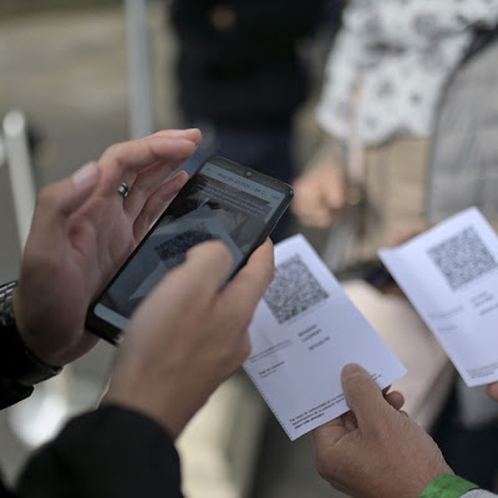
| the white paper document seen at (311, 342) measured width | 9.1 cm |
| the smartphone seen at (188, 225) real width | 6.4 cm |
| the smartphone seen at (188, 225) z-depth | 67.4 cm |
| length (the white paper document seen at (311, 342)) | 13.8 cm |
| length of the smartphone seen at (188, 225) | 15.9 cm |
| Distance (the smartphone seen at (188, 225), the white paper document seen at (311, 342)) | 12.8 cm |
